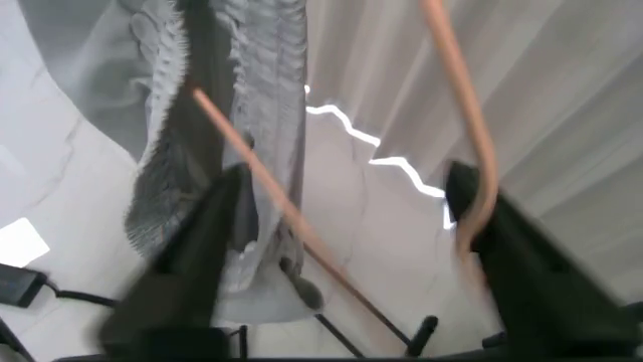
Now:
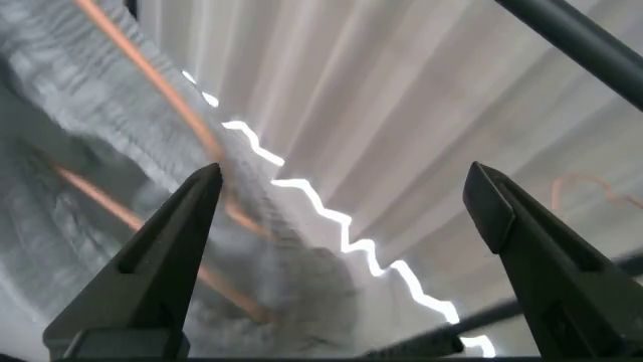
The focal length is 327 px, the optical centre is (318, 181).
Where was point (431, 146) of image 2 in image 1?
[555, 108]
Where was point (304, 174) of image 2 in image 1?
[402, 152]
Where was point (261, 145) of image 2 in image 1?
[354, 126]
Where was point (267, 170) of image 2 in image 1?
[364, 150]
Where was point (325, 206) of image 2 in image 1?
[424, 183]
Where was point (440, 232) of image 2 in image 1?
[566, 206]
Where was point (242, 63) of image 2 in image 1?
[333, 46]
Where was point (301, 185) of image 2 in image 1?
[399, 163]
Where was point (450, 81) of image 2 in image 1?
[583, 29]
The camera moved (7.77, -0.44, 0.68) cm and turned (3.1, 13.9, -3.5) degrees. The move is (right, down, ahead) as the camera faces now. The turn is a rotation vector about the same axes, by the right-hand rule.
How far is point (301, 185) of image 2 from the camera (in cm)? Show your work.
In image 1: (399, 163)
Lens distortion: small
Corrected for the turn = (399, 163) rotated by (-3.1, -13.9, 3.5) degrees = (318, 183)
Disparity in x = 318 − 301 = 17 px
Pixels from centre = 318 − 318 = 0 px
Depth = (focal length × move right − pixels from centre × move ahead) ÷ disparity = (327 × 7.77 − 0 × 0.68) ÷ 17 = (2540.79 − 0) ÷ 17 = 2540.79 ÷ 17 = 149.5 cm
